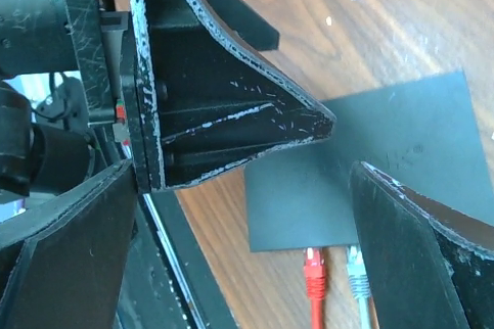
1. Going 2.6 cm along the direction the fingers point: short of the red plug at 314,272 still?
No
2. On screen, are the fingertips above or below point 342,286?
Above
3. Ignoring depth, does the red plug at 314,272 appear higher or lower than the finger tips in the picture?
Lower
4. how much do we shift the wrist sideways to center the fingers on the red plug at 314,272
Right: 4 cm
